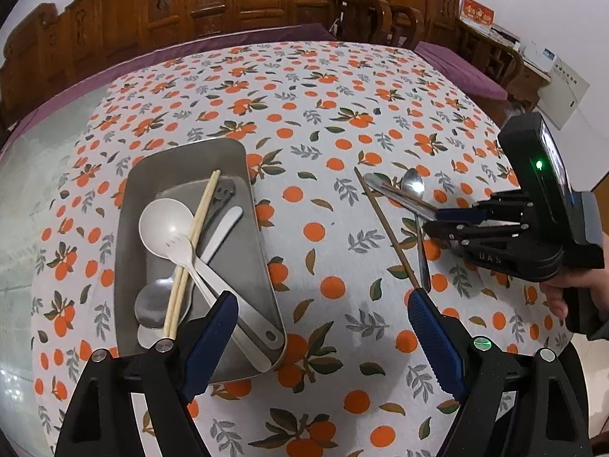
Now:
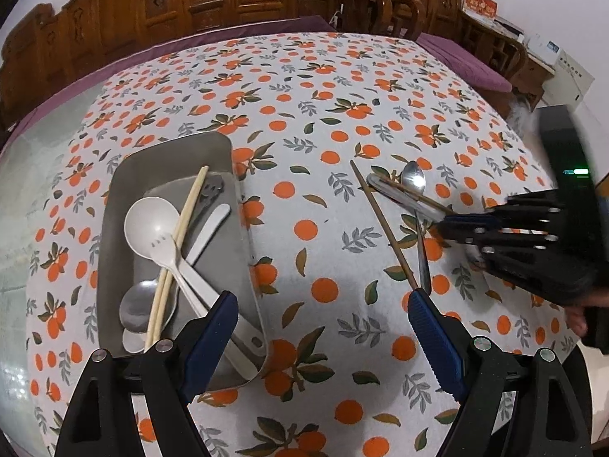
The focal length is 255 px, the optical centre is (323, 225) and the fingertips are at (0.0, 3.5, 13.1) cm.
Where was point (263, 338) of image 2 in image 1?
[278, 332]
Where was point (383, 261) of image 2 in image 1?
[386, 261]
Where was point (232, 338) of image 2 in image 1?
[246, 333]
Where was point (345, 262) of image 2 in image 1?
[351, 262]
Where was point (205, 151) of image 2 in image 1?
[216, 156]
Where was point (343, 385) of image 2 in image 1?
[351, 376]
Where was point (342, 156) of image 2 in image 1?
[347, 163]
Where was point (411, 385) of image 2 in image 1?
[414, 376]
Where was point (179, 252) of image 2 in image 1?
[194, 251]
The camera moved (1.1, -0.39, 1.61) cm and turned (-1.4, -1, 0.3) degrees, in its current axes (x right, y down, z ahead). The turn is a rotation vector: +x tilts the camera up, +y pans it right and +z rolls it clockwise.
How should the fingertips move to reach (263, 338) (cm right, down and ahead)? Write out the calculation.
Match in image 1: (278, 332)
Lens distortion: too large to triangulate
Estimated depth ≈ 16.5 cm
Right of the camera ≈ -4.3 cm
Down from the camera ≈ 8.0 cm
Offset = (right, down, depth) - fingertips = (-4.3, 8.0, 16.5) - (0.0, 3.5, 13.1) = (-4.3, 4.5, 3.4) cm
Would the fingertips close on that exact spot? no
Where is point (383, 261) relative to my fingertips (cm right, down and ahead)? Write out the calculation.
Match in image 1: (386, 261)
Lens distortion: small
With the camera's turn undone = (386, 261) rotated by (1.4, 1, -0.3) degrees = (391, 254)
Shift in x = 391 - 383 = 8 px, too small to triangulate
Estimated depth ≈ 21.8 cm
Right of the camera = (x - centre x) · depth / focal length = (383 - 323) · 21.8 / 255 = 5.1 cm
Down from the camera = (y - centre y) · depth / focal length = (261 - 225) · 21.8 / 255 = 3.1 cm
Offset = (right, down, depth) - fingertips = (5.1, 3.1, 21.8) - (0.0, 3.5, 13.1) = (5.1, -0.4, 8.7) cm
Would the fingertips close on that exact spot? no
